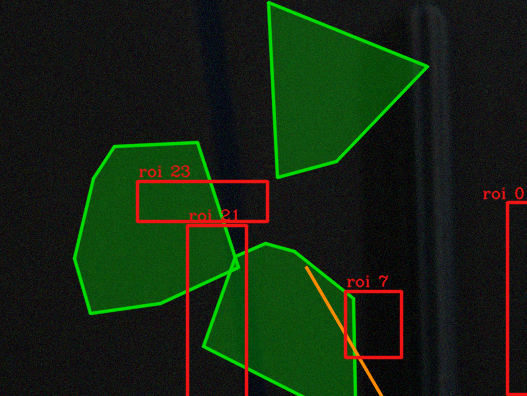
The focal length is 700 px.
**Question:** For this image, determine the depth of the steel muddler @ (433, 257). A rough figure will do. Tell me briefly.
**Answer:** From the lens, the steel muddler @ (433, 257) is about 30 centimeters away.

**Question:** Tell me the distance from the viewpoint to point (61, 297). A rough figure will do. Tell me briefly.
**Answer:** The z-distance from the camera to point (61, 297) is 31 centimeters.

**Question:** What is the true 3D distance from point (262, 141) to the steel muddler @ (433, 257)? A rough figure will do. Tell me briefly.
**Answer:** The distance separating point (262, 141) and the steel muddler @ (433, 257) is roughly 9 centimeters.

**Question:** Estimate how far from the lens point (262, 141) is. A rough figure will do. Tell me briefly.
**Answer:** Relative to the camera, point (262, 141) sits at a depth of 31 centimeters.

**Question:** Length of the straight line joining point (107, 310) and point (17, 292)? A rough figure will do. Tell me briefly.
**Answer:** Point (107, 310) and point (17, 292) sit about 4 centimeters from each other.

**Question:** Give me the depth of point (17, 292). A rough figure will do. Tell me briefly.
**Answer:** Relative to the camera, point (17, 292) sits at a depth of 31 centimeters.

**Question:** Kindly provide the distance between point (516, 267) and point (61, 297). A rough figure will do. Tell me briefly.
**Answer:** From point (516, 267) to point (61, 297) it is 21 centimeters.

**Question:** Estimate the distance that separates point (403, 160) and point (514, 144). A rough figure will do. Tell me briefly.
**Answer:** The distance of point (403, 160) from point (514, 144) is about 5 centimeters.

